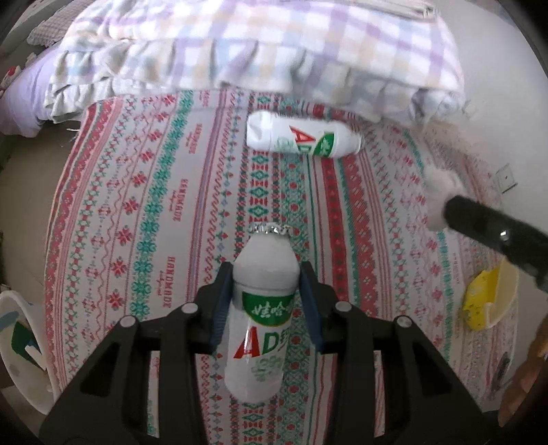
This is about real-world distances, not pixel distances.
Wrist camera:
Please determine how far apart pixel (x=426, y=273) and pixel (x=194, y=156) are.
approx 26.4 cm
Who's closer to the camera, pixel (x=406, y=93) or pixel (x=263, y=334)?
I'd say pixel (x=263, y=334).
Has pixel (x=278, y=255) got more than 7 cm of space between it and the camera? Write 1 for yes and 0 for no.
1
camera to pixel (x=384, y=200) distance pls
Depth: 19.4 cm.
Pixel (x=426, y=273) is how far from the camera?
Depth: 16.6 cm.
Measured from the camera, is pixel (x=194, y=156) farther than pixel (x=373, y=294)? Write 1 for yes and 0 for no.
1
